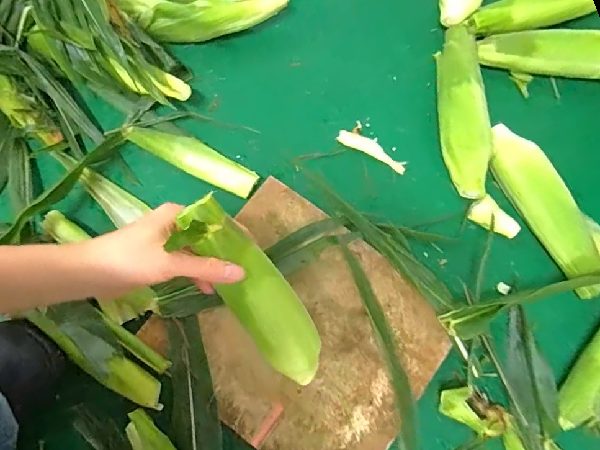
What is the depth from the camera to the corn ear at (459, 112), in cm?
53.7
